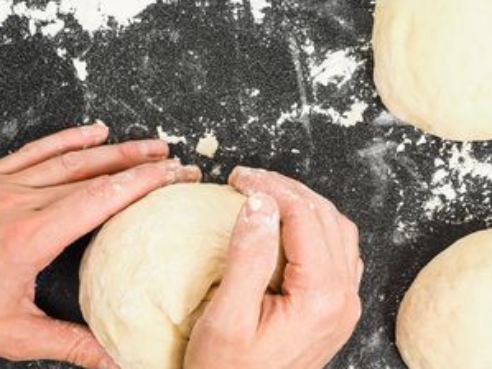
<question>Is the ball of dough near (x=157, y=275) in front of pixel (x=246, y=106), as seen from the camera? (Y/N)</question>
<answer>Y</answer>
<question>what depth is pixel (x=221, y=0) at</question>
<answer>Maybe 0.778 m.</answer>
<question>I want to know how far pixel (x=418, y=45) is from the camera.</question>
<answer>It's about 0.710 m away.</answer>
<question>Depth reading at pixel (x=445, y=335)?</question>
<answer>Its depth is about 0.720 m.</answer>
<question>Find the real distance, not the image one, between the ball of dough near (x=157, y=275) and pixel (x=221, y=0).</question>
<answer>Approximately 0.217 m.</answer>
